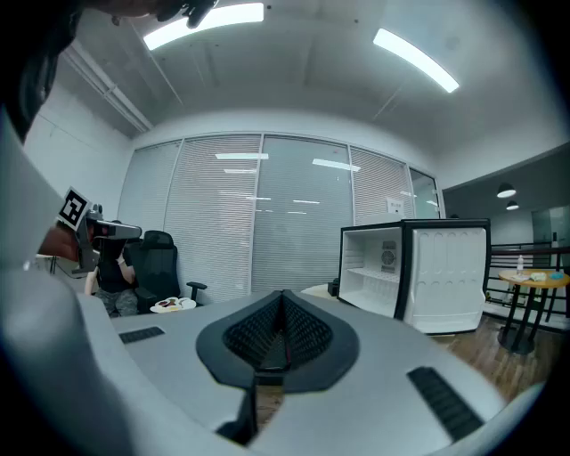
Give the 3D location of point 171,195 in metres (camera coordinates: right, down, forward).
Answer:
(-1.361, -0.377, 1.314)

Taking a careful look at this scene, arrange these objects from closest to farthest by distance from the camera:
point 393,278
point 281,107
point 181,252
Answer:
point 393,278
point 181,252
point 281,107

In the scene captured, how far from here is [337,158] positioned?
148.8cm

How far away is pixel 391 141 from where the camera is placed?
1566 millimetres

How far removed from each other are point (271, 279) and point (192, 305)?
2.675 ft

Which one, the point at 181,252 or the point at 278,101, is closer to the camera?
the point at 181,252

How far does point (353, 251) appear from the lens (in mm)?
813

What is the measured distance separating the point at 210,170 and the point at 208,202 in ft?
1.268

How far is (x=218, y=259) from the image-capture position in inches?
51.19

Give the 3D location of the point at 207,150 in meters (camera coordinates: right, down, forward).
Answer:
(-0.942, -0.929, 1.390)

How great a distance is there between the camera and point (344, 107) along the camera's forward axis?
1.576 metres

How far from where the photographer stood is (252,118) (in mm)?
1467

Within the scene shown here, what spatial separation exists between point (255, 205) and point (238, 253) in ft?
1.721

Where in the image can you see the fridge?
[413,271]

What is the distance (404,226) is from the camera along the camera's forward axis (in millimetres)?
417

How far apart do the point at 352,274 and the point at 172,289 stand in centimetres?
164.5

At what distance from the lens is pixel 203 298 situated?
125.6 cm
